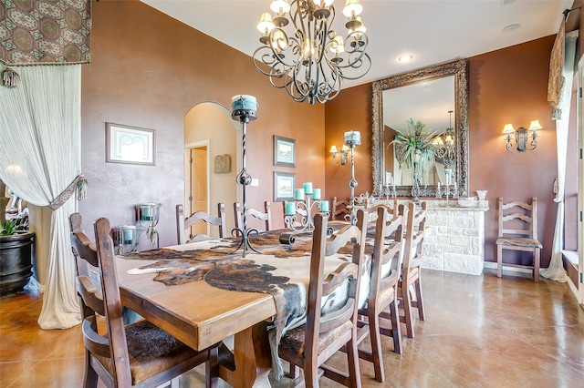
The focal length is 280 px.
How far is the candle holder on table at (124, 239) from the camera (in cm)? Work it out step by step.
Endpoints: (111, 232), (141, 232)
Physical span ≈ 28.2 cm
Apparent span = 141 − 111 = 30 px
Distance from the camera = focal length × physical span ÷ apparent span = 280 × 28.2 ÷ 30 = 263.2 cm
